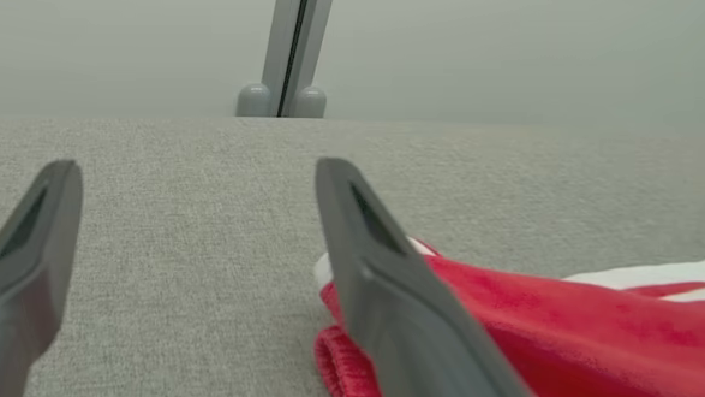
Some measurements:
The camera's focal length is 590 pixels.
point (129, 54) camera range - 0.64 m
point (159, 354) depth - 0.21 m
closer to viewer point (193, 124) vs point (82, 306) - point (82, 306)
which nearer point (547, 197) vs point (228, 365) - point (228, 365)
